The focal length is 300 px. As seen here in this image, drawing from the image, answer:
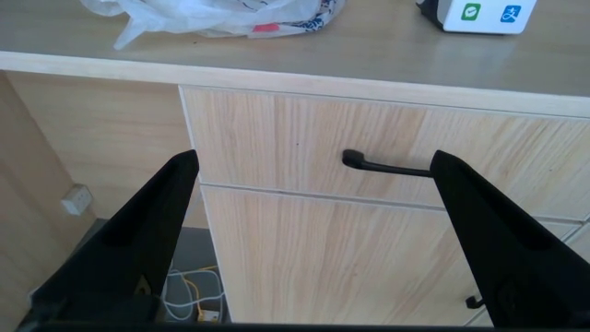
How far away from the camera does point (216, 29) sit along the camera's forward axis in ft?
0.919

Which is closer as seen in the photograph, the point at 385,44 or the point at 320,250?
the point at 385,44

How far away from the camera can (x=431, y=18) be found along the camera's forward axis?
38.1 cm

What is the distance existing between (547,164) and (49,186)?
1311 mm

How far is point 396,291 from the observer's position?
0.500m

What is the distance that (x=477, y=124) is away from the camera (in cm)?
28.2

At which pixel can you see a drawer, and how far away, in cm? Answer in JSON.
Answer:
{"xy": [277, 138], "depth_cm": 31.3}

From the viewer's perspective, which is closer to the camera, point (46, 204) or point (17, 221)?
point (17, 221)

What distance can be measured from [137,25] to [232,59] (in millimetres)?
83

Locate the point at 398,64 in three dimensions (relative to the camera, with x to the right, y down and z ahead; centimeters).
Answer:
(9.7, -10.1, 28.7)

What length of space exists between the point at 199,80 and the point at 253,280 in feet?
1.202

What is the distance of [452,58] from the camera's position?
303 mm

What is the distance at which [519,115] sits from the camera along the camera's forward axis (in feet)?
0.893

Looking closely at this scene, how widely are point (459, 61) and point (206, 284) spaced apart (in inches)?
41.67

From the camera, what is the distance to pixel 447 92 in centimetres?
25.9

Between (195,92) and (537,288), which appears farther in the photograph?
(195,92)

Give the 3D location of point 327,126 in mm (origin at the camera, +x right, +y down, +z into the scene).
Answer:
(31, -43, 298)

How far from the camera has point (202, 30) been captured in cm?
28.9
